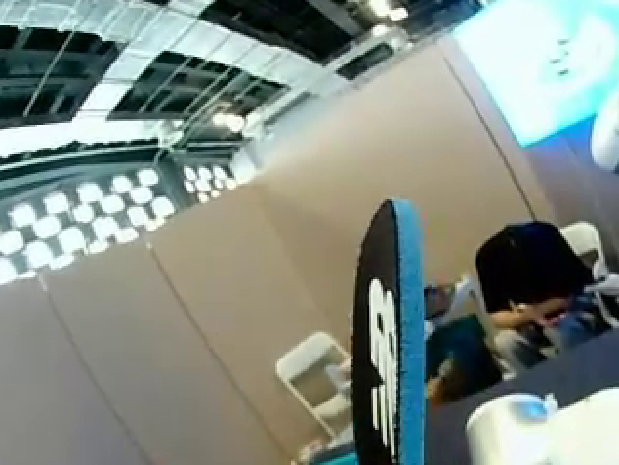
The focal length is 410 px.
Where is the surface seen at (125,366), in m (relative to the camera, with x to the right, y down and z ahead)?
(-0.954, 0.603, 1.863)

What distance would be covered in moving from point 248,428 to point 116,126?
5983 mm

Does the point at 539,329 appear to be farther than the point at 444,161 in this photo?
No

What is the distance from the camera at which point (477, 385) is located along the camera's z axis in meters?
1.72

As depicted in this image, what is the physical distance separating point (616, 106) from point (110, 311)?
216.2 cm

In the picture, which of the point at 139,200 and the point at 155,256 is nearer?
the point at 155,256

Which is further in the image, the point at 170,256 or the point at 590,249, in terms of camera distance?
the point at 170,256

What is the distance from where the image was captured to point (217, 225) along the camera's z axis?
8.510ft

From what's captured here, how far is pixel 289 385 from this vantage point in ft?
7.91

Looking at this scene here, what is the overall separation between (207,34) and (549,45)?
5.40 m

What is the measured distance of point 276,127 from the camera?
8.11m

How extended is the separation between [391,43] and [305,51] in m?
1.57

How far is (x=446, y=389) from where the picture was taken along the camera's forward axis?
5.217 feet

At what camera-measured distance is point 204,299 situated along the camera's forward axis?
2.39 metres

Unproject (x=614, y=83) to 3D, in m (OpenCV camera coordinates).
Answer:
(1.091, -0.648, 1.200)

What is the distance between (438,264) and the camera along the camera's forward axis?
7.130 feet

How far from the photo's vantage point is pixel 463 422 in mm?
737
